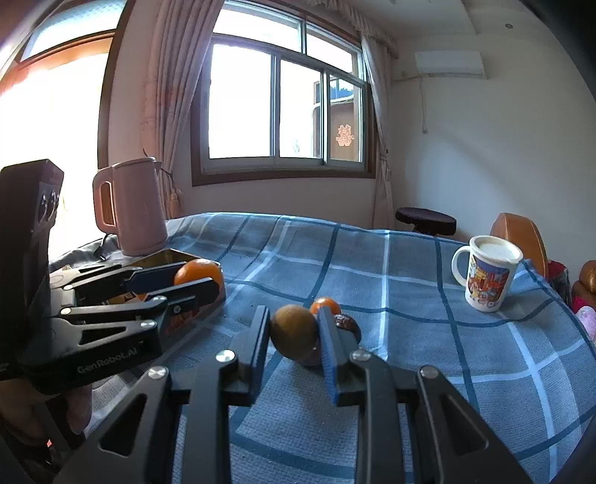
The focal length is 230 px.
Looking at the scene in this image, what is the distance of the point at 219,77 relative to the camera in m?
1.093

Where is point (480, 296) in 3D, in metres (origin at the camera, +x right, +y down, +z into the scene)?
(0.286, 0.063, 0.251)

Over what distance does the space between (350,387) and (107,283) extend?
0.172 metres

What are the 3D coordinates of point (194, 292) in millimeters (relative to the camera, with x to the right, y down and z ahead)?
(-63, 25, 138)

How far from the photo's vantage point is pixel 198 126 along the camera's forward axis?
1077mm

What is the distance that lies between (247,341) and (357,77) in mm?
2744

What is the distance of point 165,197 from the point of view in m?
1.017

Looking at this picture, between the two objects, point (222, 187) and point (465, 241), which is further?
point (465, 241)

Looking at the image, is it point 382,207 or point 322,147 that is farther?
point 382,207

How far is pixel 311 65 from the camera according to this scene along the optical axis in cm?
143.7

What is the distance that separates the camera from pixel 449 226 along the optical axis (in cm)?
164.1

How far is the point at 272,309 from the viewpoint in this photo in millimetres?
289

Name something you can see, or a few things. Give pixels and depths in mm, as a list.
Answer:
- red paper sign [345, 135]: 2020 mm

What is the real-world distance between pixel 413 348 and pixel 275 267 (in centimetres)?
25.8

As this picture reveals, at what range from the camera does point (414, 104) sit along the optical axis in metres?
1.861

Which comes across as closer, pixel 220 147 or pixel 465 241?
pixel 220 147

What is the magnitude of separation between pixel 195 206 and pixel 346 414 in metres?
1.306

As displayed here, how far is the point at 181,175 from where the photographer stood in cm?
110.7
